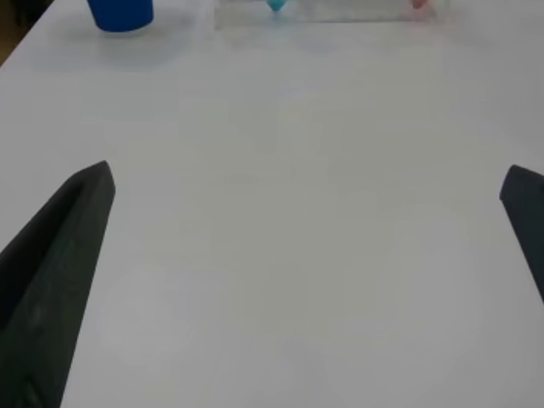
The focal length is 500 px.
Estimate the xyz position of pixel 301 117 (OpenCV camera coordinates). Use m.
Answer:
(0.023, -0.067, 0.390)

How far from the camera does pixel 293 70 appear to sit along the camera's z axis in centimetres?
44.4

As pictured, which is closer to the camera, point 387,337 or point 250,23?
point 387,337

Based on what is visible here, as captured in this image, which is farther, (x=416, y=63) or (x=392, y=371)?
(x=416, y=63)

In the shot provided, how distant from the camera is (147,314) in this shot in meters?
0.26

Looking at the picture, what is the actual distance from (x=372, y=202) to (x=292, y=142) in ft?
0.27

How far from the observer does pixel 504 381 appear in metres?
0.23

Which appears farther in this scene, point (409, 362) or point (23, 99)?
point (23, 99)

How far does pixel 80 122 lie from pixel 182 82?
0.09 meters

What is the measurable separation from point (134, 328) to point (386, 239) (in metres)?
0.15

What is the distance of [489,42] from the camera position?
1.570ft

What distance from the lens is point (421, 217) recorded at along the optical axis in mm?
311

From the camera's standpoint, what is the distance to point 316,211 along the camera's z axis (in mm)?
315

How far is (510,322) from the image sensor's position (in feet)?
0.84

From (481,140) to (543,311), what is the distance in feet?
0.49

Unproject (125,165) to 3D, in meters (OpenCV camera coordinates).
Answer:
(-0.103, -0.027, 0.351)

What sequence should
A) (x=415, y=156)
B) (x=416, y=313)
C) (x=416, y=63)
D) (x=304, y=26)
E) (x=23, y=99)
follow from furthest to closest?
(x=304, y=26), (x=416, y=63), (x=23, y=99), (x=415, y=156), (x=416, y=313)

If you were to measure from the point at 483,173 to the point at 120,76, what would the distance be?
12.16 inches

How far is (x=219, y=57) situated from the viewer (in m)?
0.46

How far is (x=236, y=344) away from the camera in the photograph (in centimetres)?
25.0

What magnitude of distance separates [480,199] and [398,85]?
14.3 centimetres

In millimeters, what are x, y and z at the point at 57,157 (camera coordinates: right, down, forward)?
(-155, -33, 358)

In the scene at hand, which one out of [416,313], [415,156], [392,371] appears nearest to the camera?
[392,371]
